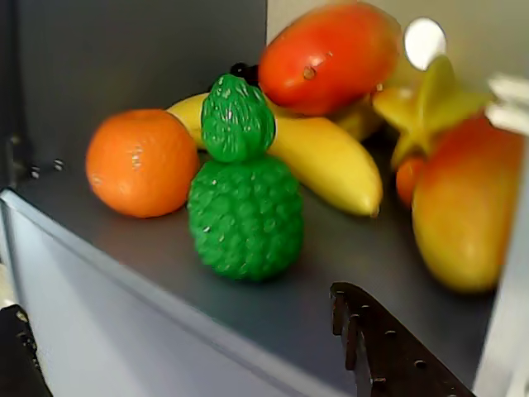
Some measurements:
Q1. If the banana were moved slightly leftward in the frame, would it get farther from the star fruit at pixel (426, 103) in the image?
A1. Yes.

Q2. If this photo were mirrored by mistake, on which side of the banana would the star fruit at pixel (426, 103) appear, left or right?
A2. Left.

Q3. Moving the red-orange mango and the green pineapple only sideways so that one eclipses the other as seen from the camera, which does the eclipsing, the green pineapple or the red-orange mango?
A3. The green pineapple.

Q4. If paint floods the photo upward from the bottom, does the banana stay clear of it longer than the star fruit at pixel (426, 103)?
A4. No.

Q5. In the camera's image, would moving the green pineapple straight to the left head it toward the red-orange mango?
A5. No.

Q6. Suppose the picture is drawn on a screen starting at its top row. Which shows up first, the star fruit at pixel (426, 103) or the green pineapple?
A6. The star fruit.

